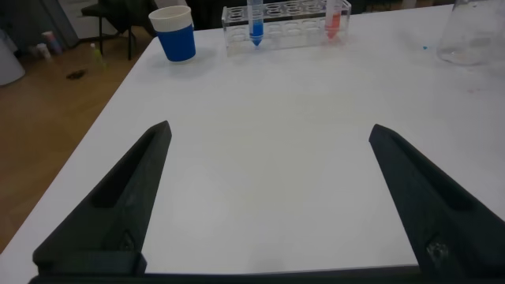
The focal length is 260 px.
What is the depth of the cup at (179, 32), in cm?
46.9
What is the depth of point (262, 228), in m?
0.238
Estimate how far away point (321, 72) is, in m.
0.431
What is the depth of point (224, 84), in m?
0.432
